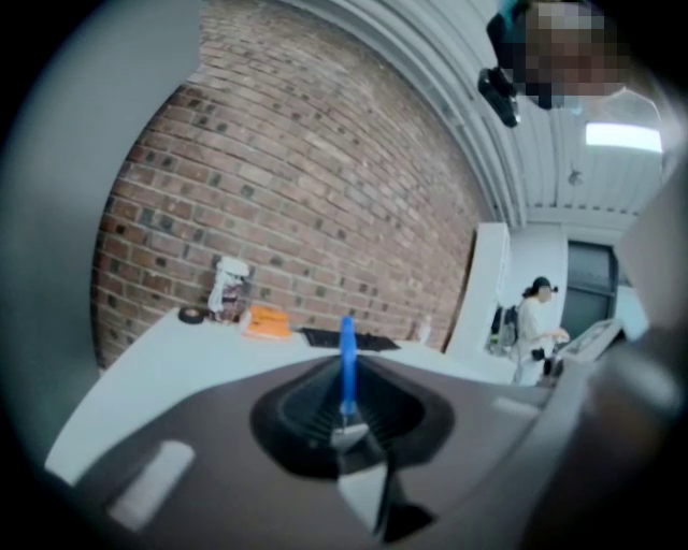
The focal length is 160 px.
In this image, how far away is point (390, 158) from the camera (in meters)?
0.68

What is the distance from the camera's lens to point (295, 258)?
531 mm

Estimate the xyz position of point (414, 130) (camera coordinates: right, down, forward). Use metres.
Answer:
(0.422, -0.881, 0.746)

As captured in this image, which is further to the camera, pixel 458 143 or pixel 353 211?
pixel 458 143

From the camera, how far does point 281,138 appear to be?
1.423ft

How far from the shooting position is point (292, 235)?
51.6 centimetres

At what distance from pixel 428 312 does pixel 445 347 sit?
649 millimetres

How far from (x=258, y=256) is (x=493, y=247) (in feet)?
5.64

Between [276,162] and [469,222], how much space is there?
1.60 m

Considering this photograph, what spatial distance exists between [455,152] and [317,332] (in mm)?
1716

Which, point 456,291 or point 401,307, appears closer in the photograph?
point 401,307

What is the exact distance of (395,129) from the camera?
0.67 metres

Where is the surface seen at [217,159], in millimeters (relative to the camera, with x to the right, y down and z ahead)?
(-385, -351, 353)

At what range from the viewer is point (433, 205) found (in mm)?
902

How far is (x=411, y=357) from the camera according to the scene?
638 mm

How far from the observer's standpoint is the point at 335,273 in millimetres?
619

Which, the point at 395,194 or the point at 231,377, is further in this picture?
the point at 395,194
